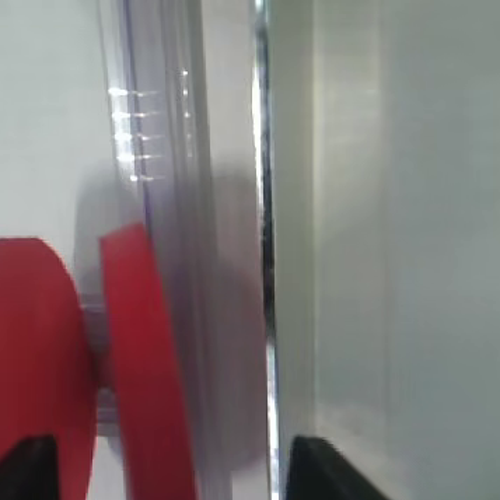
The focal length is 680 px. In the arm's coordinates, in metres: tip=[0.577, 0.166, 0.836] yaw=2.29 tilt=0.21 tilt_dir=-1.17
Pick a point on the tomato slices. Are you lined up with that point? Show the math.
Tomato slices: pixel (136, 461)
Spot straight below the gripper: (172, 462)
Offset right in the picture: about -0.002 m
Offset up in the picture: about 0.012 m
Picture right, in the arm's axes = (cos(yaw), sin(yaw)) = (cos(2.29), sin(2.29)) = (-0.659, 0.752)
Picture up, in the arm's axes = (-sin(yaw), cos(yaw)) = (-0.752, -0.659)
Move = offset right * picture right + offset up * picture up = -0.002 * (-0.659, 0.752) + 0.012 * (-0.752, -0.659) = (-0.008, -0.009) m
Goal = tip + move = (0.577, 0.166) + (-0.008, -0.009) = (0.569, 0.157) m
Length of the move = sqrt((-0.008)^2 + (-0.009)^2) = 0.012 m
Lined up (within 0.02 m)? 0.012 < 0.02, so yes
